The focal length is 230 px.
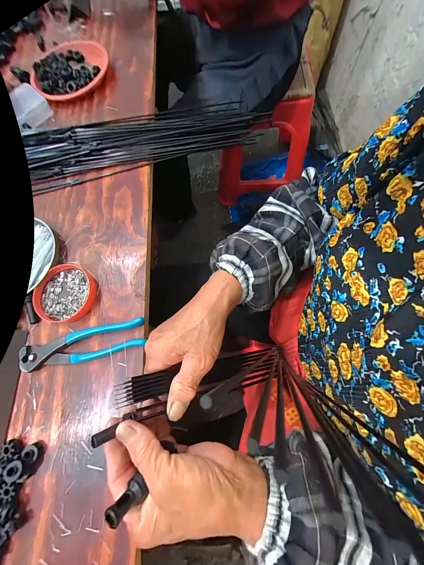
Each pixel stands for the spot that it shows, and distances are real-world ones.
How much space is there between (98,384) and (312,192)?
36.0cm

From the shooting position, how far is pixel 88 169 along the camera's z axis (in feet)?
1.259

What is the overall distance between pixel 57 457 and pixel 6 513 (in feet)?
0.200

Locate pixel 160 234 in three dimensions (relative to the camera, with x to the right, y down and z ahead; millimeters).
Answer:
(-255, -241, 1130)

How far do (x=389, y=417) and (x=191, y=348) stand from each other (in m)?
0.160

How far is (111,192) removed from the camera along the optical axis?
14.50 inches

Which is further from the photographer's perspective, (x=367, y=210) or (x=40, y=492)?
(x=40, y=492)

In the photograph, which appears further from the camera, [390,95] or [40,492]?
[390,95]

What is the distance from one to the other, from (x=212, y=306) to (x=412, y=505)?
0.650 feet

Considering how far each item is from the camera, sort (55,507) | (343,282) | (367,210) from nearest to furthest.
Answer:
(367,210) → (343,282) → (55,507)

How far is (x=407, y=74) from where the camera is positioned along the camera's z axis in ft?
2.553

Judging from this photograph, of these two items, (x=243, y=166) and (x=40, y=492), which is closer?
(x=40, y=492)

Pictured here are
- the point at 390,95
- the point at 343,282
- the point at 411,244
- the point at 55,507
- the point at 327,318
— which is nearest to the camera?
the point at 411,244

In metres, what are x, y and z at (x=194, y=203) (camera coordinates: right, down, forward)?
(-0.090, -0.402, 1.149)

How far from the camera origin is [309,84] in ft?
2.382

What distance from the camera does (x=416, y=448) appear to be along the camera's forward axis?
14.8cm

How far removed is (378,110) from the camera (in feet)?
3.165

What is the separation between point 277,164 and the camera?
1.239 metres

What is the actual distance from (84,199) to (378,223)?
399 mm

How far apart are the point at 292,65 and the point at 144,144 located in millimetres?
501

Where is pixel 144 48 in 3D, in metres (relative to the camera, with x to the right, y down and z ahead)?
(-0.136, -0.472, 0.456)

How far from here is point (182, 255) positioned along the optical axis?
118.4 centimetres

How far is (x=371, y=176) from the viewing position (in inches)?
7.89
